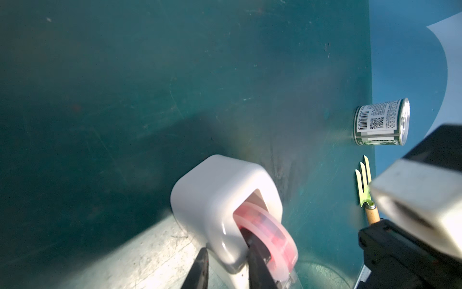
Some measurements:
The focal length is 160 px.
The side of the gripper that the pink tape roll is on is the right.
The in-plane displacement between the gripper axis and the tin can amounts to 10.3 inches right and 0.1 inches up.
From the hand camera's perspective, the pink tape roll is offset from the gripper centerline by 0.4 inches up.
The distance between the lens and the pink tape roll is 3.7 inches.
